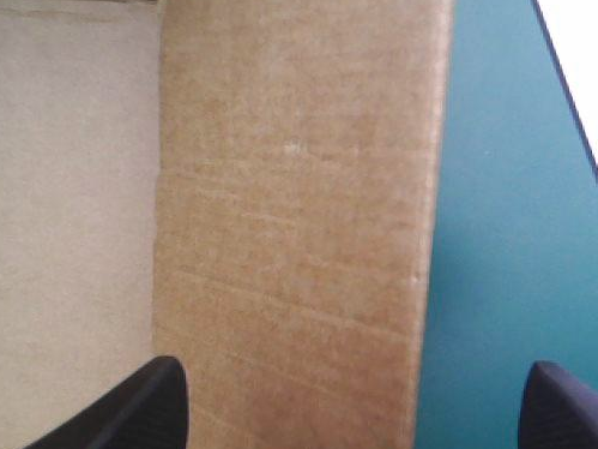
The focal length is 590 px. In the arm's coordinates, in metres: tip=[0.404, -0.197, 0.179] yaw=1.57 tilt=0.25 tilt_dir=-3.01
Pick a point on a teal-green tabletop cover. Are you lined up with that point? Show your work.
Teal-green tabletop cover: at (533, 282)
Going straight down, the gripper lands at: (358, 298)
Gap right in the picture ≈ 0.067 m
Gap up in the picture ≈ 0.008 m
Picture right, in the arm's axes = (cos(yaw), sin(yaw)) = (cos(1.57), sin(1.57)) = (0.001, 1.000)
Picture up, in the arm's axes = (-sin(yaw), cos(yaw)) = (-1.000, 0.001)
Move = gap right × picture right + gap up × picture up = 0.067 × (0.001, 1.000) + 0.008 × (-1.000, 0.001) = (-0.008, 0.067) m
Target = tip + move = (0.404, -0.197) + (-0.008, 0.067) = (0.396, -0.130) m
Length of the move = √((-0.008)² + 0.067²) = 0.067 m
Lined up (within 0.02 m)? 0.067 ≥ 0.02, so no
